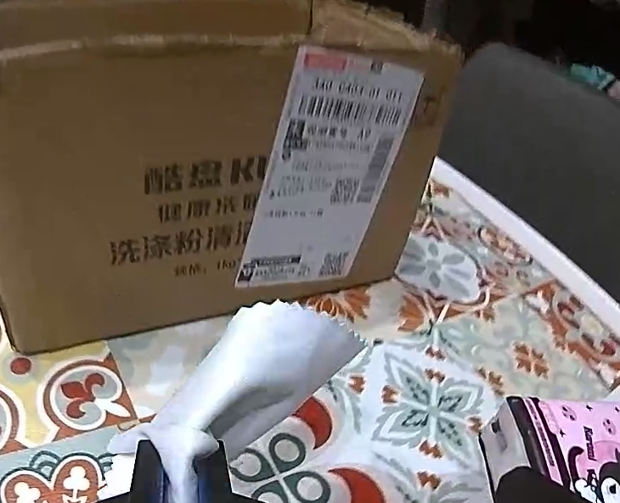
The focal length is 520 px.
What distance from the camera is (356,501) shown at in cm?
20.5

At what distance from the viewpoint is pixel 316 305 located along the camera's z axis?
0.306m

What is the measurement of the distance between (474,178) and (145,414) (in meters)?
0.466

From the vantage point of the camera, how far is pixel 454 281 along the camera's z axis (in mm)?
358

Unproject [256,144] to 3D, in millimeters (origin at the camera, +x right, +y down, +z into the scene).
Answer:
(-21, -46, 222)

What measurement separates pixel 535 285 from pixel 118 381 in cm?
31.0

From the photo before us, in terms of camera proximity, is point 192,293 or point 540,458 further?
point 192,293

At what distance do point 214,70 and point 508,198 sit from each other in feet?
1.392

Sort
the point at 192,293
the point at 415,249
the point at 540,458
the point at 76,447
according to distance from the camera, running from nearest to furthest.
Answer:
the point at 540,458 → the point at 76,447 → the point at 192,293 → the point at 415,249

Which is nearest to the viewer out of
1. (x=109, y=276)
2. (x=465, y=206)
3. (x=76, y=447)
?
(x=76, y=447)

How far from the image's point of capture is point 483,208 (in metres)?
0.461

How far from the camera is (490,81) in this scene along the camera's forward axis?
0.566 m

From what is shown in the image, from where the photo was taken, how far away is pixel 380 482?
0.707 ft

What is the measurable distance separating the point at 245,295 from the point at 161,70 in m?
0.135

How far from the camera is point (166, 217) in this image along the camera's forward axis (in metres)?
0.220

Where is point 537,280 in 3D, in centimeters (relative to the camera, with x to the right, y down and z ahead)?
(18.2, 1.7, 38.6)

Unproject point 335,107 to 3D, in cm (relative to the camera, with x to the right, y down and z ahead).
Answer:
(1.4, -6.5, 23.1)

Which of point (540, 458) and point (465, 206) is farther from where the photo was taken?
point (465, 206)

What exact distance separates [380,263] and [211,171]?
0.457ft

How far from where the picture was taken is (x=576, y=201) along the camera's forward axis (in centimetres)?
47.7

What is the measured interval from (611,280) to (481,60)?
0.956 feet

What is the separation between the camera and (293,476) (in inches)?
8.23

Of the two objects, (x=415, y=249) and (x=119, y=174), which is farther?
(x=415, y=249)
